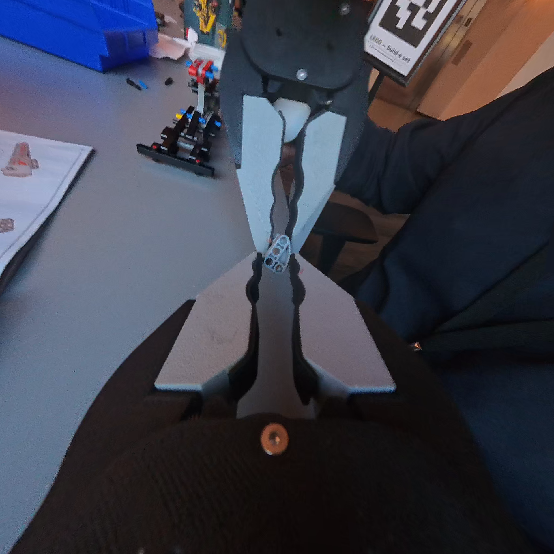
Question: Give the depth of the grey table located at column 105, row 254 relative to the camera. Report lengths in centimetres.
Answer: 18.7 centimetres

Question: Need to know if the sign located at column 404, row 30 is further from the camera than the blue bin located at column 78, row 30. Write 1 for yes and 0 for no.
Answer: 1

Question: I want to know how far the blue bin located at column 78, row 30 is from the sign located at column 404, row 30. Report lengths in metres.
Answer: 0.883 metres

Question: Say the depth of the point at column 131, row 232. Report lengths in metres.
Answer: 0.208 metres

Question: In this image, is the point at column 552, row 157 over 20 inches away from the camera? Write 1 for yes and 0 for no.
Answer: 0

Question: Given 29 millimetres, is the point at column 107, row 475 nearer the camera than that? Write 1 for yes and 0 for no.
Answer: 0

